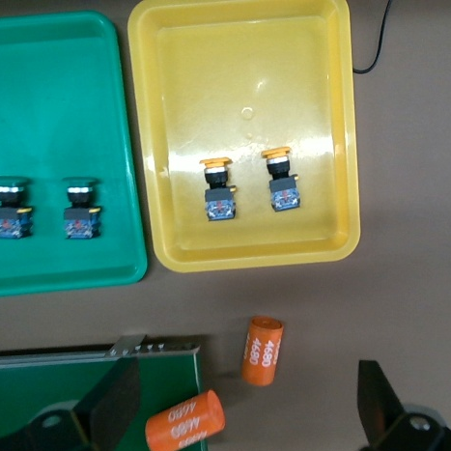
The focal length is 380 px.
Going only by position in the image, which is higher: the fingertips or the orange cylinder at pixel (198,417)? The fingertips
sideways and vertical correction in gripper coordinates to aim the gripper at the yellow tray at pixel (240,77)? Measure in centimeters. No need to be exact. Left 3 cm and up 22 cm
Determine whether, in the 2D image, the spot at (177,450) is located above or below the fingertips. Below
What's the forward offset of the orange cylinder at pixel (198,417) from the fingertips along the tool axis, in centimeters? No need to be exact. Roughly 26 cm
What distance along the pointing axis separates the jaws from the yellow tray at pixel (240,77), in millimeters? Roughly 341 mm
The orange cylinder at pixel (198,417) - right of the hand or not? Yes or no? No
